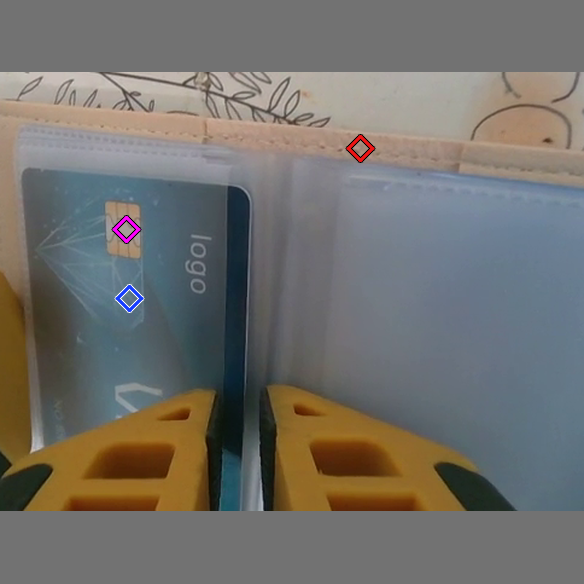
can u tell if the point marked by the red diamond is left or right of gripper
Right
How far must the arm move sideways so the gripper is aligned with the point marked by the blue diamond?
0.023 m left
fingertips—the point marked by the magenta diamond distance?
0.043 m
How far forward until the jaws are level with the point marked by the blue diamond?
0.014 m
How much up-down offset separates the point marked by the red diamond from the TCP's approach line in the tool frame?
0.050 m up
